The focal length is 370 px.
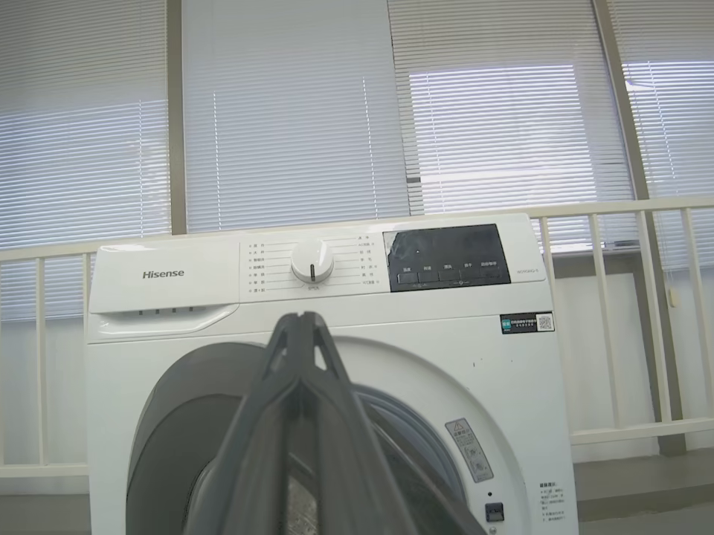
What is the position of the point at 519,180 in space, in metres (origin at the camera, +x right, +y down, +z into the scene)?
(0.599, -0.325, 1.434)

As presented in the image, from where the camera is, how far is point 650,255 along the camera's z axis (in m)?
1.381

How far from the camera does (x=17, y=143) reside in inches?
48.11

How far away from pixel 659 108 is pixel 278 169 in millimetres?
1491

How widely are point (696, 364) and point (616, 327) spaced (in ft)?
1.067

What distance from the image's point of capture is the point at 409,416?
0.455m

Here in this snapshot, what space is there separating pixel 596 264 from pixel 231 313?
135.6 centimetres

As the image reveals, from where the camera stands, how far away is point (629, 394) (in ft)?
4.624

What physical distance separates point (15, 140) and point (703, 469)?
278.2 centimetres

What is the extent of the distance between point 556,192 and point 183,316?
1.434m

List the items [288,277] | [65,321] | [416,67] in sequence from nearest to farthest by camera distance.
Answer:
[288,277] → [65,321] → [416,67]

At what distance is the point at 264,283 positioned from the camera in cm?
44.1

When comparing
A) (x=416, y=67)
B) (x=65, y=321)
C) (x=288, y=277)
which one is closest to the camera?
(x=288, y=277)

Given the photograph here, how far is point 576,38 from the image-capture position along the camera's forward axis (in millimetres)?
1501

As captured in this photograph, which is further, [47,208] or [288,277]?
[47,208]

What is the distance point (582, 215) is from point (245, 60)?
1.327 m

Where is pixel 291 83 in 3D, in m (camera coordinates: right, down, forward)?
(-0.249, -0.704, 1.366)

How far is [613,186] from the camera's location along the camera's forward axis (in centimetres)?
147.2

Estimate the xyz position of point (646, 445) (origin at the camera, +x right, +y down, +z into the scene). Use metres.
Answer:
(1.096, 0.676, 1.496)

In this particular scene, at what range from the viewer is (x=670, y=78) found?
151.9 centimetres

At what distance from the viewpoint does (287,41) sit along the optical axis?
1376 millimetres

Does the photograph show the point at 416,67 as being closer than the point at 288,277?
No
